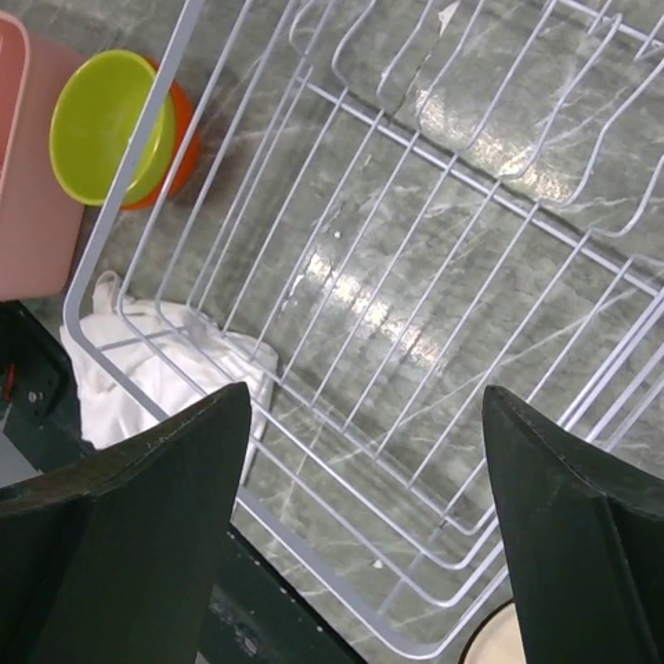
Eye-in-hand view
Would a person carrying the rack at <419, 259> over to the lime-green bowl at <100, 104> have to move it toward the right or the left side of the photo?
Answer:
left
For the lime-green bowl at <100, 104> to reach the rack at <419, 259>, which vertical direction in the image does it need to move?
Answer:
down
